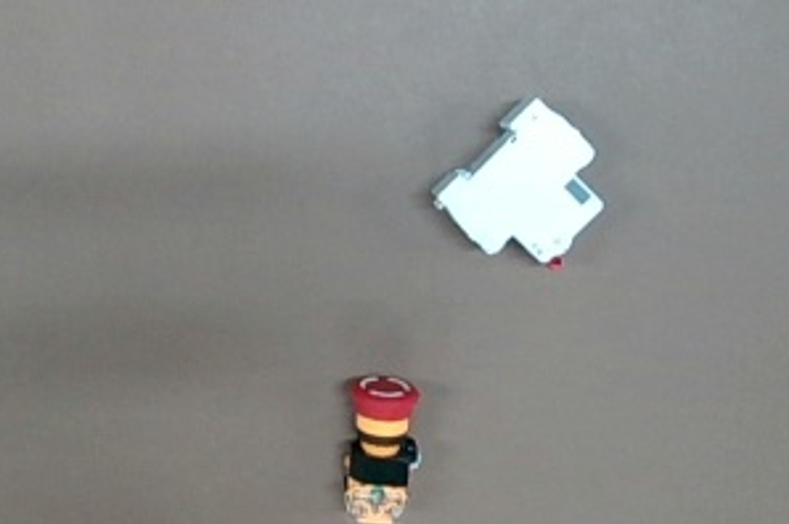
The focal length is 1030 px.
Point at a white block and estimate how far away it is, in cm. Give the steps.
Location: (525, 183)
Opposite edges: (473, 246), (584, 135)
Apparent span = sqrt((584 - 473)**2 + (246 - 135)**2) = 157 px
Physical span ~ 8.0 cm
Depth = focal length * physical span / apparent span = 1030 * 8.0 / 157 = 52.5 cm
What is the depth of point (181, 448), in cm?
59.2
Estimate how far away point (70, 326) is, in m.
0.59
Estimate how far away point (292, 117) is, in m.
0.57
